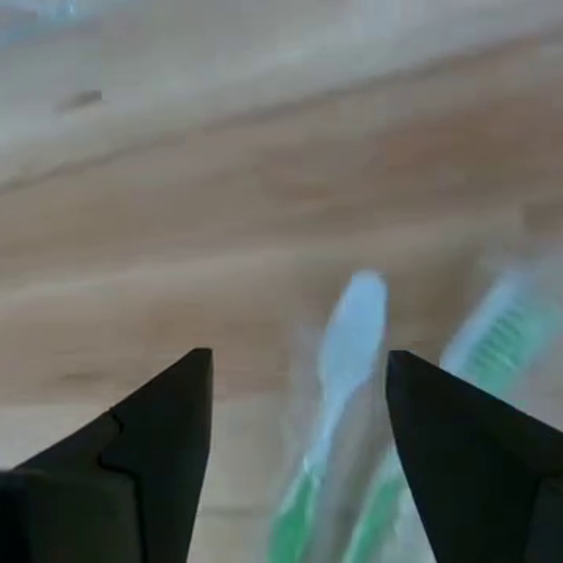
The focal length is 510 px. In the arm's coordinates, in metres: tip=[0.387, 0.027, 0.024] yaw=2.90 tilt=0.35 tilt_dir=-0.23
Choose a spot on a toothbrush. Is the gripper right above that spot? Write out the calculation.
Toothbrush: pixel (354, 330)
Where the gripper would land: (333, 308)
Error right in the picture ~ 0.006 m
Error up in the picture ~ -0.005 m
Picture right, in the arm's axes = (cos(yaw), sin(yaw)) = (cos(2.90), sin(2.90)) = (-0.971, 0.239)
Picture up, in the arm's axes = (-sin(yaw), cos(yaw)) = (-0.239, -0.971)
Move = error right * picture right + error up * picture up = 0.006 * (-0.971, 0.239) + (-0.005) * (-0.239, -0.971) = (-0.005, 0.006) m
Goal = tip + move = (0.387, 0.027) + (-0.005, 0.006) = (0.382, 0.033) m
Length of the move = sqrt((-0.005)**2 + 0.006**2) = 0.008 m
Lined up (within 0.02 m)? 0.008 < 0.02, so yes
